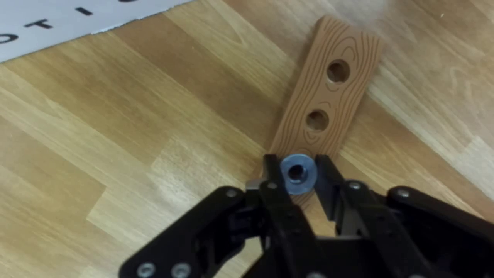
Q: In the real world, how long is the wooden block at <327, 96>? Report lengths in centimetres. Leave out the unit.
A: 7.9
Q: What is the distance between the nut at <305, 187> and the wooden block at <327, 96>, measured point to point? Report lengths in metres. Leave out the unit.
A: 0.056
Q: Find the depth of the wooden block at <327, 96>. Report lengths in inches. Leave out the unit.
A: 6.7
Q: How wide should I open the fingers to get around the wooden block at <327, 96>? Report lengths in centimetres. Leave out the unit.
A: 4.0
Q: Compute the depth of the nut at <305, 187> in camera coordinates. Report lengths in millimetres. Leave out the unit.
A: 171
